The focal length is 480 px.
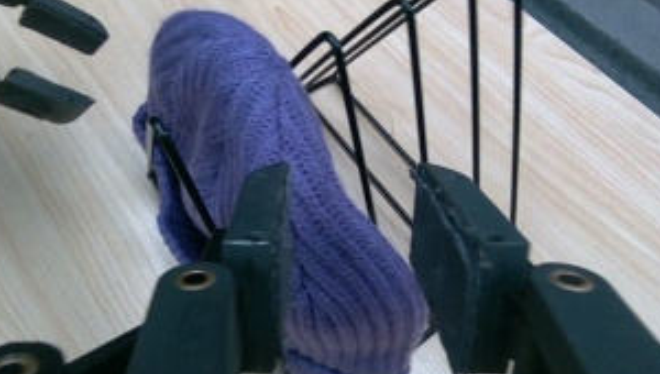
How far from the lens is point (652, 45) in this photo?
1.252m

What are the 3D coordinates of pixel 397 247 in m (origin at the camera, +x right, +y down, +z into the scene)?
(0.043, 0.039, 0.315)

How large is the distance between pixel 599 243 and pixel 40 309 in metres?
0.358

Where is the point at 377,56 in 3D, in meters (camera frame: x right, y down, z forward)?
(0.038, -0.107, 0.388)

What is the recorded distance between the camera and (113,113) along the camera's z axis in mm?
343

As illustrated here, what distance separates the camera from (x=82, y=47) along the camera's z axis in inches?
10.22

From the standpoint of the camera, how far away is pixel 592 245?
32.8 centimetres

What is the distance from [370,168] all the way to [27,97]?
21.2 cm

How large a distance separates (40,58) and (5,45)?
0.109 ft

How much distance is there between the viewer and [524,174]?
34.9 cm

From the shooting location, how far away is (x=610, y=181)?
0.352 meters

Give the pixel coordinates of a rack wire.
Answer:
(474, 40)

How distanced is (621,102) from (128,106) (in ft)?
1.263

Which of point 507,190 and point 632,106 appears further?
point 632,106

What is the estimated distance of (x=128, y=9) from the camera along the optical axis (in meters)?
0.390

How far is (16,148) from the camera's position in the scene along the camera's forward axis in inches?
12.75

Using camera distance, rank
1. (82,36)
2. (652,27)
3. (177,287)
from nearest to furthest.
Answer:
(177,287) < (82,36) < (652,27)

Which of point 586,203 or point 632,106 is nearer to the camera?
point 586,203
